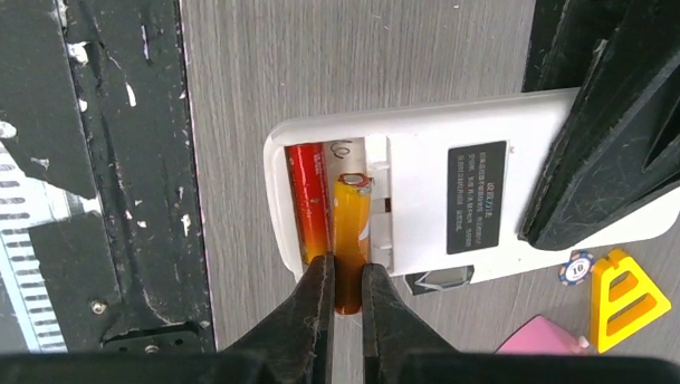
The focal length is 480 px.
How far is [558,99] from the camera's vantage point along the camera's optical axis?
13.4 centimetres

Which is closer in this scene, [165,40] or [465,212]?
[465,212]

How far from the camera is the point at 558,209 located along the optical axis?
0.135m

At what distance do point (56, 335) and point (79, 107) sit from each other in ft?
0.571

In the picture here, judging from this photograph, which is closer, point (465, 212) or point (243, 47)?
point (465, 212)

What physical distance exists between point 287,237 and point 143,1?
198 millimetres

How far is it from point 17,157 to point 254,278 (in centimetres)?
17.4

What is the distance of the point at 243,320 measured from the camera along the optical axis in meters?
0.393

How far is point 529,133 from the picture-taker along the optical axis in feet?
0.442

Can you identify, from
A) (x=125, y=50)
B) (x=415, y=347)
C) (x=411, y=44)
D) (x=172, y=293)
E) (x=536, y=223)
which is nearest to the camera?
(x=415, y=347)

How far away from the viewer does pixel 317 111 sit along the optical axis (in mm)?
328

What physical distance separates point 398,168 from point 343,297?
4.1 cm

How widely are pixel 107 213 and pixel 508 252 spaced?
0.267m

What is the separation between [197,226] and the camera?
34.4 cm

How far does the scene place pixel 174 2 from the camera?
27.8 centimetres

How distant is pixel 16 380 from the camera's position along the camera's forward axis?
1.30 inches

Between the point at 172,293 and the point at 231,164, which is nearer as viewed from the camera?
the point at 231,164

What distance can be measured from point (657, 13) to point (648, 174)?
47 mm

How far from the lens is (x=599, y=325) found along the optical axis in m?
0.500

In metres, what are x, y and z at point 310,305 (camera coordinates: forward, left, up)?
(0.100, 0.006, -0.024)

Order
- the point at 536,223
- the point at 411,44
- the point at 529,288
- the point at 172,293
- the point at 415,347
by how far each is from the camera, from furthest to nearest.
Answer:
1. the point at 529,288
2. the point at 172,293
3. the point at 411,44
4. the point at 536,223
5. the point at 415,347

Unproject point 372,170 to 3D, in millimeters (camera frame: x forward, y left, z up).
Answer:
(136, -9, 6)

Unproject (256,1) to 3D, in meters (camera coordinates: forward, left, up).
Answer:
(0.288, 0.049, 0.111)
